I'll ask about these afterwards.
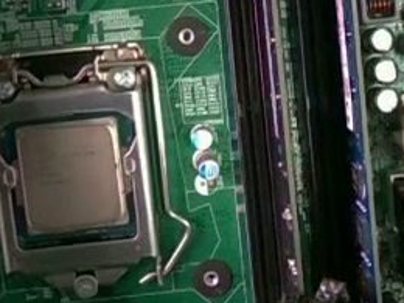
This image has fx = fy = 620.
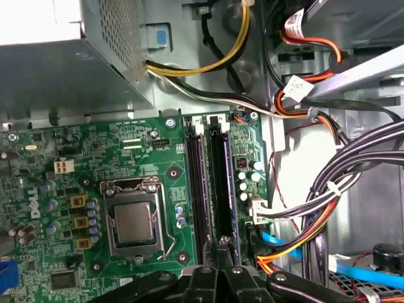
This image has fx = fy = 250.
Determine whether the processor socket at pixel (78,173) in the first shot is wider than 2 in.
nope

